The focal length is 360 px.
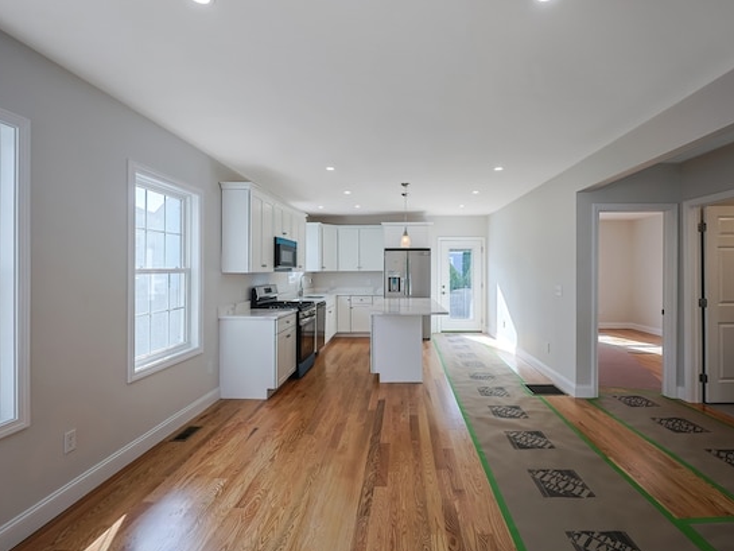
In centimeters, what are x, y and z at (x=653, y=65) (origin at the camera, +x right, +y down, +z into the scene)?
(165, -120, 197)

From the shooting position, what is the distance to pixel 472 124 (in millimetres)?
2858

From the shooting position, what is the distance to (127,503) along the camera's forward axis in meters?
2.31

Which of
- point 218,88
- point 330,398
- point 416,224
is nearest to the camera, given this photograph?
point 218,88

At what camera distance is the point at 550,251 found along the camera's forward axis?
449cm

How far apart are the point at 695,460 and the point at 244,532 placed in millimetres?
3116

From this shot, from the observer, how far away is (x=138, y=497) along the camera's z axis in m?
2.36

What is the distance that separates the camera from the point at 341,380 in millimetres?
4740

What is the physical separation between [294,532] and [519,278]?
488cm

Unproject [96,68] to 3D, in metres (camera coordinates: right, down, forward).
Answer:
(-1.58, -1.22, 2.24)

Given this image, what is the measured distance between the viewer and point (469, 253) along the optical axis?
782cm

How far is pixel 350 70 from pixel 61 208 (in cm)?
189

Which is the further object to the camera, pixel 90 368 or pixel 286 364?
pixel 286 364

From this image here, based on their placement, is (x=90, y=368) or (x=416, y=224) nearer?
(x=90, y=368)

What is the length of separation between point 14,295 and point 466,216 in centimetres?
715

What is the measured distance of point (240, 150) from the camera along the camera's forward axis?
3667 millimetres

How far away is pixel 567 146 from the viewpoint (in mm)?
3298

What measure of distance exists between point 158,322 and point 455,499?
9.26 ft

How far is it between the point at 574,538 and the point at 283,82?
10.1ft

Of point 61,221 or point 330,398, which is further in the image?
point 330,398

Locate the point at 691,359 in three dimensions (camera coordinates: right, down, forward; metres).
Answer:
(3.46, 0.89, 3.62)

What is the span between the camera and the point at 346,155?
3724 millimetres

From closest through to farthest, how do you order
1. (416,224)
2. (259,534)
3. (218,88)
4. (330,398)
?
(259,534), (218,88), (330,398), (416,224)
